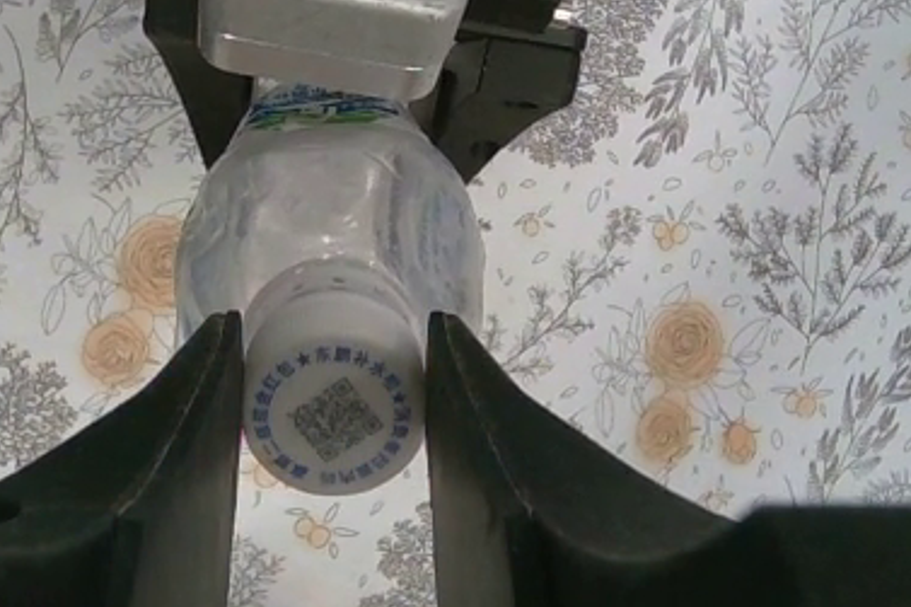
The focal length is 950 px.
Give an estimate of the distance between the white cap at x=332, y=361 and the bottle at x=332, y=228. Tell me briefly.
Around 3.6 centimeters.

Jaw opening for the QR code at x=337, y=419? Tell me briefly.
Somewhere near 1.0 centimeters.

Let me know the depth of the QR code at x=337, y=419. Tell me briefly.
Around 14.0 centimeters.

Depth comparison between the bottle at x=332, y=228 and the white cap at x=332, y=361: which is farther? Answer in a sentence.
My answer is the bottle.

